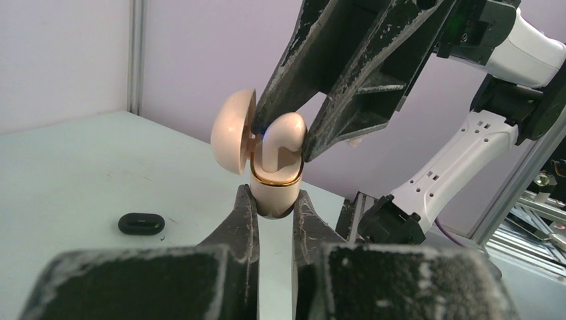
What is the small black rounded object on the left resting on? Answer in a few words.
a pale, smooth tabletop

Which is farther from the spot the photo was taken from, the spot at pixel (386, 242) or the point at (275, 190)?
spot at pixel (386, 242)

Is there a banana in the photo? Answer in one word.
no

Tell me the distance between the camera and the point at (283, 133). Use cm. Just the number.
10.5

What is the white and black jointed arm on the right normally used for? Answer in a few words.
moving and handling objects

